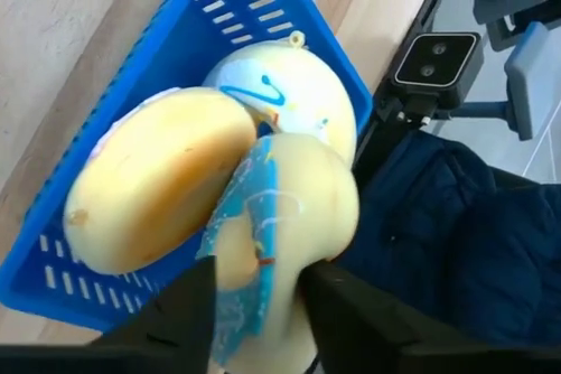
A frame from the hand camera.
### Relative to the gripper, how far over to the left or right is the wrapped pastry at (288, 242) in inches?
0.2 to the right

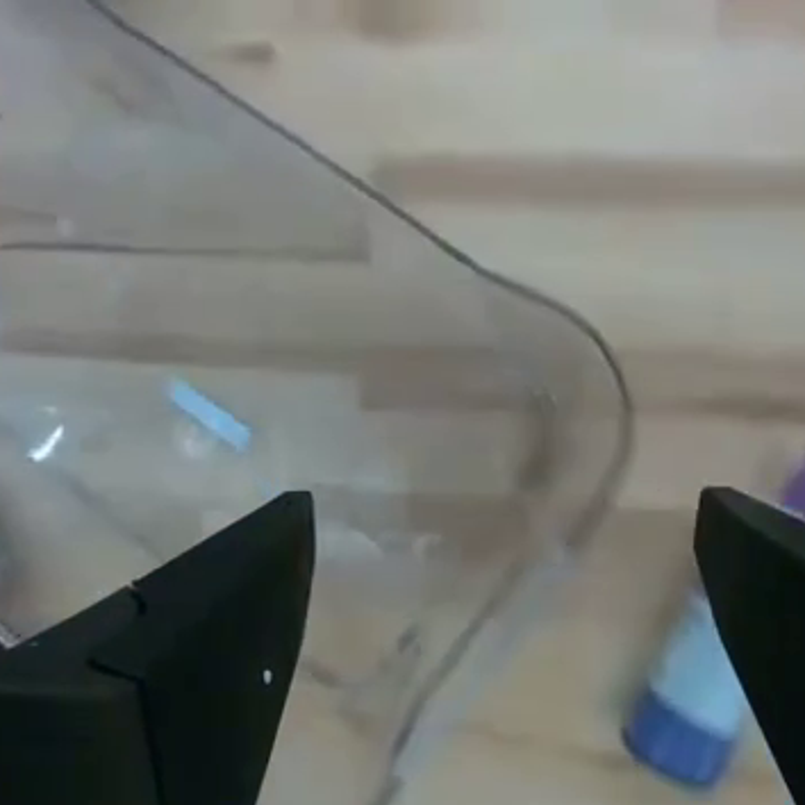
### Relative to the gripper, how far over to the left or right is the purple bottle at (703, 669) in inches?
3.1 to the right

